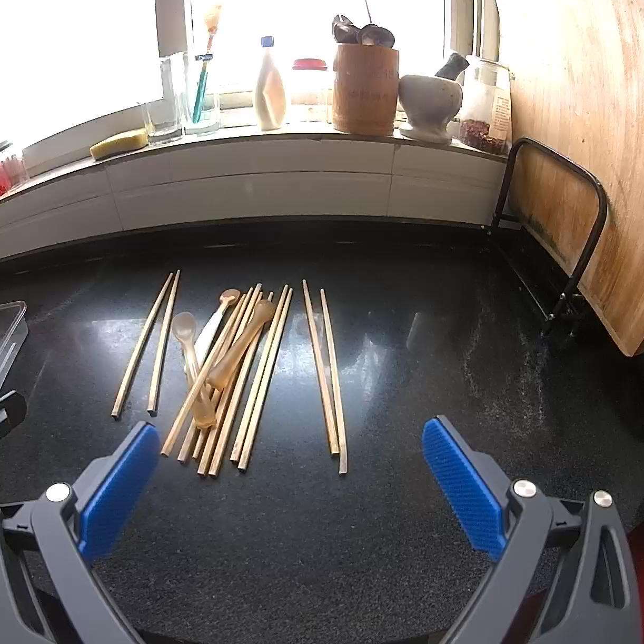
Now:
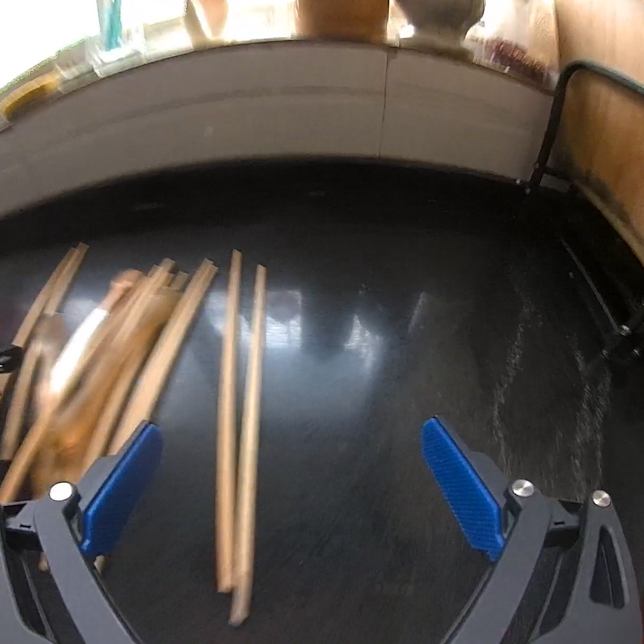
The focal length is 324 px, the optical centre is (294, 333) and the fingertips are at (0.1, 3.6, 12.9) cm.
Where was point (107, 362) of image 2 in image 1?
[236, 344]
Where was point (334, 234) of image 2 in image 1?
[361, 271]
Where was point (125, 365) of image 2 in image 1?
[248, 347]
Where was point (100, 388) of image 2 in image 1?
[236, 358]
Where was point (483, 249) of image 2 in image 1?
[457, 278]
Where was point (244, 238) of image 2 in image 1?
[300, 272]
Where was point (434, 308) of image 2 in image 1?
[427, 323]
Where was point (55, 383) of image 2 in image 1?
[198, 356]
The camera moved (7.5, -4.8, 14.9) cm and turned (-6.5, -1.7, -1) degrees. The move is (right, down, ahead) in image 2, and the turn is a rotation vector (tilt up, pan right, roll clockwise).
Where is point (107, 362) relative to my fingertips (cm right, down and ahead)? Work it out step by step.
In image 1: (236, 344)
Lens distortion: too large to triangulate
Estimated depth ≈ 19.3 cm
Right of the camera ≈ -12.7 cm
Down from the camera ≈ 1.9 cm
Offset = (right, down, depth) - fingertips = (-12.7, 1.9, 19.3) - (0.1, 3.6, 12.9) = (-12.8, -1.7, 6.4) cm
Would closing now pinch that exact spot? no
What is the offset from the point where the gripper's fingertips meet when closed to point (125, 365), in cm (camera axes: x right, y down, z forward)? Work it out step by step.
In image 1: (248, 347)
Lens distortion: too large to triangulate
Estimated depth ≈ 19.4 cm
Right of the camera ≈ -11.3 cm
Down from the camera ≈ 2.1 cm
Offset = (right, down, depth) - fingertips = (-11.3, 2.1, 19.4) - (0.1, 3.6, 12.9) = (-11.4, -1.5, 6.5) cm
Would closing now pinch that exact spot? no
